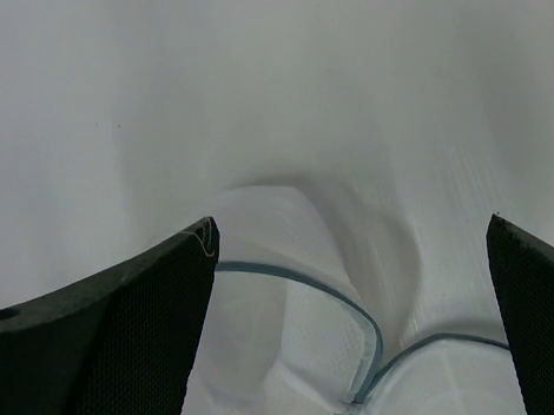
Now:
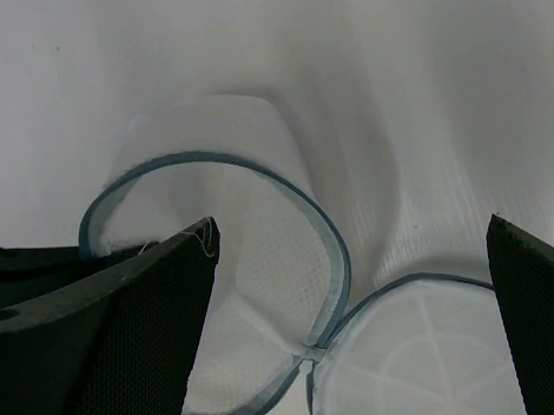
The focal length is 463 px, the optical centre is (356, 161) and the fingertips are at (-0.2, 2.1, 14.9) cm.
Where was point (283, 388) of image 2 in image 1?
out of view
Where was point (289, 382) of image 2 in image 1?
out of view
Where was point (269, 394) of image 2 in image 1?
out of view
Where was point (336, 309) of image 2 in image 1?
[371, 368]
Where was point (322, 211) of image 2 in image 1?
[354, 281]
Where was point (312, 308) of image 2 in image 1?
[349, 369]
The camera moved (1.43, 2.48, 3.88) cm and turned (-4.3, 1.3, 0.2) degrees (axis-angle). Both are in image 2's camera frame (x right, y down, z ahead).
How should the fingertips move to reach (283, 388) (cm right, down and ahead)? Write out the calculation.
Match in image 1: out of view, so can't triangulate
Depth by eye: about 29.3 cm
Right of the camera = (x - centre x) * depth / focal length = (283 - 356) * 29.3 / 463 = -4.6 cm
Down from the camera = (y - centre y) * depth / focal length = (388 - 161) * 29.3 / 463 = 14.4 cm
Offset = (right, down, depth) - fingertips = (-4.6, 14.4, 29.3) - (-0.2, 2.1, 14.9) = (-4.4, 12.3, 14.4) cm
Between the fingers? no
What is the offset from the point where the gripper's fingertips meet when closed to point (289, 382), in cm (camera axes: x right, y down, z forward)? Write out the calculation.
Match in image 1: out of view, so can't triangulate
Depth by eye: about 29.6 cm
Right of the camera: about -4.3 cm
Down from the camera: about 14.3 cm
Offset = (right, down, depth) - fingertips = (-4.3, 14.3, 29.6) - (-0.2, 2.1, 14.9) = (-4.1, 12.2, 14.7) cm
Between the fingers? no
